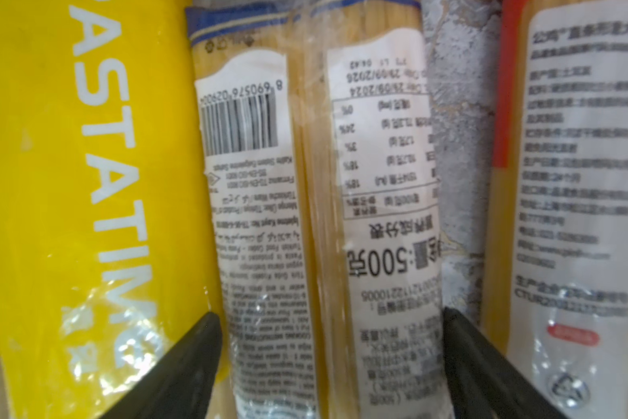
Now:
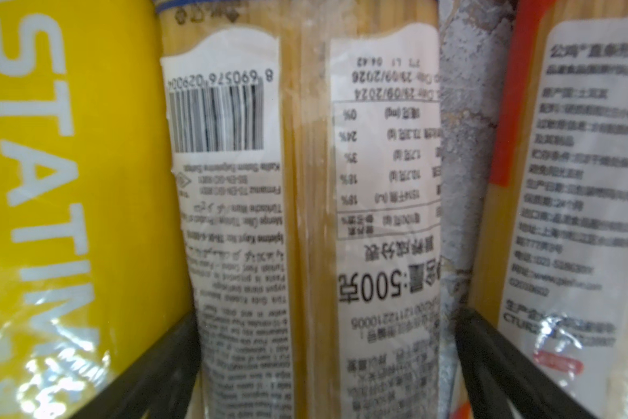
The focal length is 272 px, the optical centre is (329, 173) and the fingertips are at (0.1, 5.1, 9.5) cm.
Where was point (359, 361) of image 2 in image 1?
[371, 332]
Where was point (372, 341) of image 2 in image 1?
[382, 313]
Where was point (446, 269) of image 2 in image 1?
[459, 253]
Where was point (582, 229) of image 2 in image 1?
[582, 200]
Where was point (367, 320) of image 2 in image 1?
[376, 293]
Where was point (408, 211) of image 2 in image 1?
[407, 192]
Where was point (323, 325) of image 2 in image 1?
[336, 297]
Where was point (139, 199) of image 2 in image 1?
[183, 195]
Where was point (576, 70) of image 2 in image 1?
[558, 52]
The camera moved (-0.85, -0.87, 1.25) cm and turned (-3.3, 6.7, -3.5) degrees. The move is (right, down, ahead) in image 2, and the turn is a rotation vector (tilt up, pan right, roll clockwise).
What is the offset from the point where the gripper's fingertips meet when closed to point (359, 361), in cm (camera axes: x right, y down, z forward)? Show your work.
Match in image 1: (371, 332)
Lens distortion: small
Without the rotation = (371, 332) rotated by (3.3, -6.7, 3.5) degrees = (329, 312)
Parallax in y = 312 - 361 = -49 px
Pixels from centre = 312 - 173 = 139 px
Depth = (focal length * move down - pixels from centre * move ahead) / parallax = (272 * (-0.87) - 139 * 1.25) / (-49) = (-236.64 - 173.75) / (-49) = -410.39 / (-49) = 8.4 cm
Right of the camera: about 0.9 cm
Down from the camera: about 5.4 cm
From the fingertips = (right, down, depth) - fingertips = (0.9, 5.4, 8.4) - (0.1, 5.1, 9.5) = (0.8, 0.3, -1.1) cm
If I closed now, would that point be between the fingertips? yes
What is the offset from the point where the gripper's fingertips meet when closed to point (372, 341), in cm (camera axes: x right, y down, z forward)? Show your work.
Match in image 1: (382, 313)
Lens distortion: small
Without the rotation = (382, 313) rotated by (3.3, -6.7, 3.5) degrees = (341, 294)
Parallax in y = 294 - 341 = -47 px
Pixels from centre = 294 - 173 = 121 px
Depth = (focal length * move down - pixels from centre * move ahead) / parallax = (272 * (-0.87) - 121 * 1.25) / (-47) = (-236.64 - 151.25) / (-47) = -387.89 / (-47) = 8.3 cm
Right of the camera: about 1.3 cm
Down from the camera: about 4.8 cm
From the fingertips = (right, down, depth) - fingertips = (1.3, 4.8, 8.3) - (0.1, 5.1, 9.5) = (1.2, -0.3, -1.2) cm
If I closed now, would that point be between the fingertips? yes
